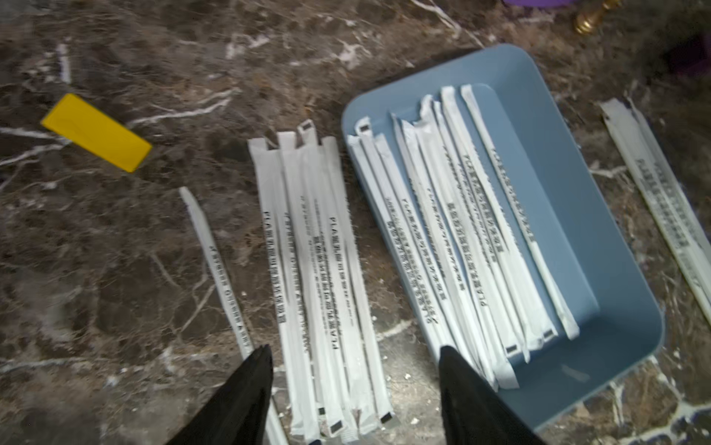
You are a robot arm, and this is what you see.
1. Which one are the fingertips closer to: the small gold pawn located at (588, 19) or the yellow block located at (72, 119)?
The yellow block.
